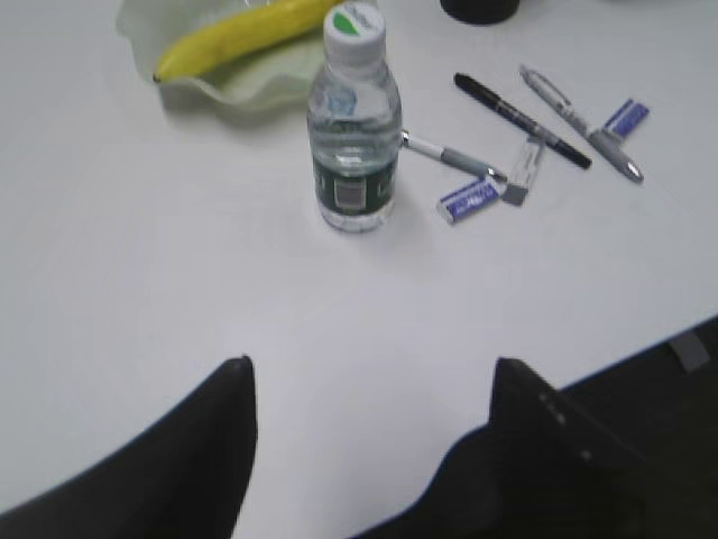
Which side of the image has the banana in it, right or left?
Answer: left
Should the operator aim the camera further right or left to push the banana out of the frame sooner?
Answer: right
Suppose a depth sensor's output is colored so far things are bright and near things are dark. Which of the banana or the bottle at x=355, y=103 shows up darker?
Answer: the bottle
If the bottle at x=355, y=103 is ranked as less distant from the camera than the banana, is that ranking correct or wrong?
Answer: correct
